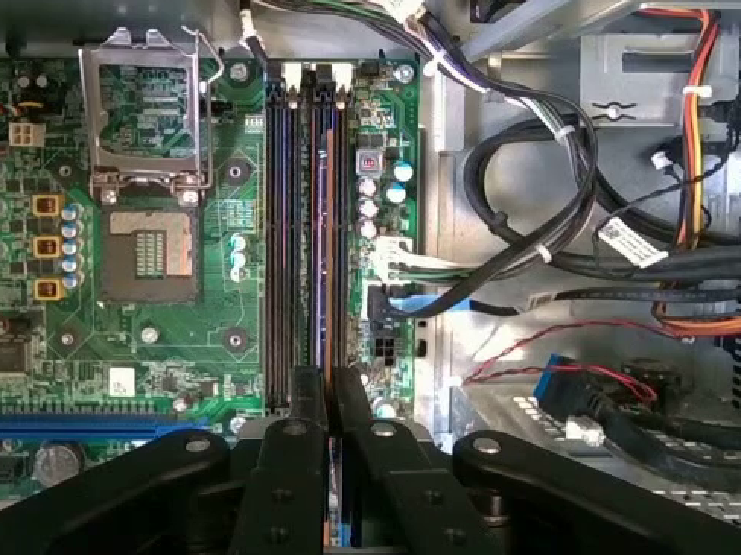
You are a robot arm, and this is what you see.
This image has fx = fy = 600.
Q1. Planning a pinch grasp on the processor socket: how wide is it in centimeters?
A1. About 4.0 centimetres

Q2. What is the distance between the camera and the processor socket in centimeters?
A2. About 26.5 centimetres

